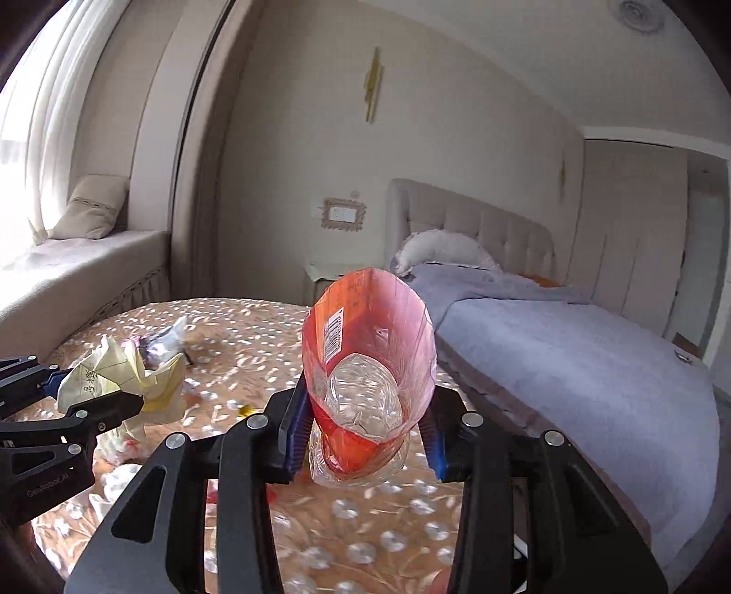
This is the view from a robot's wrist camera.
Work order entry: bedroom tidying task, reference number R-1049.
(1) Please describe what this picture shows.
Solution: Black robotic grippers hold a crumpled red and clear plastic item and a piece of pale yellow wrapping in a bedroom with a patterned floor covering.
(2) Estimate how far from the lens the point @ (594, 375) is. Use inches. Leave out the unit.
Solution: 24.2
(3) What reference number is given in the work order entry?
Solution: The reference number is R-1049.
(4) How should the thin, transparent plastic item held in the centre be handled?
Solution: Grip it gently to avoid crushing it.
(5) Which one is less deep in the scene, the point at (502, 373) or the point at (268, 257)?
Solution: point at (502, 373)
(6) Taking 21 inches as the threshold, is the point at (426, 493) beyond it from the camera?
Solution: no
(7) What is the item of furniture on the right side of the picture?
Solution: A bed
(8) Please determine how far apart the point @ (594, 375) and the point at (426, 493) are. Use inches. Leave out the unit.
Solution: 28.7
